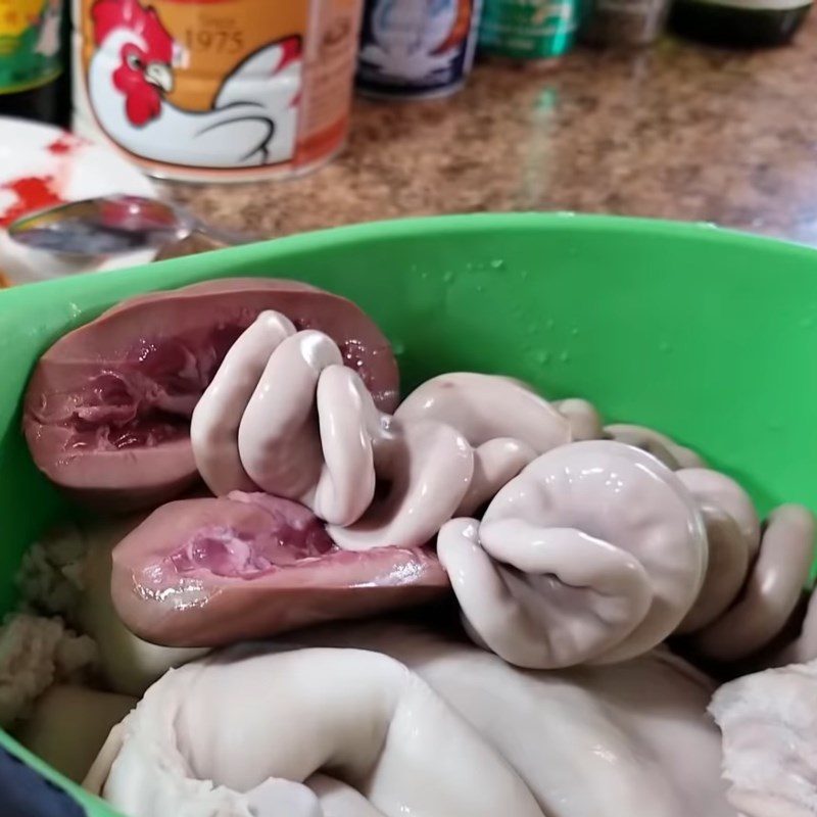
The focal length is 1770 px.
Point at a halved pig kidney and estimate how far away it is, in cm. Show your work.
Pixel: (161, 382)
Edge pixels: (30, 443), (351, 302)
Apparent size = √((351 - 30)² + (443 - 302)²) = 351 px
Physical size ≈ 10.6 cm
Depth = focal length × physical size / apparent size = 1770 × 10.6 / 351 = 53.5 cm
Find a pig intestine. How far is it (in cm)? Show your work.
Pixel: (538, 521)
Edge pixels: (206, 393), (794, 608)
Apparent size = √((794 - 206)² + (608 - 393)²) = 626 px
Physical size ≈ 18.2 cm
Depth = focal length × physical size / apparent size = 1770 × 18.2 / 626 = 51.5 cm
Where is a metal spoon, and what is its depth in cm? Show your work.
Pixel: (112, 227)
Edge pixels: (8, 229), (255, 239)
Apparent size = √((255 - 8)² + (239 - 229)²) = 247 px
Physical size ≈ 9.6 cm
Depth = focal length × physical size / apparent size = 1770 × 9.6 / 247 = 68.8 cm
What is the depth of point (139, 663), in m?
0.514
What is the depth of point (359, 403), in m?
0.515
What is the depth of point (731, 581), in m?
0.541
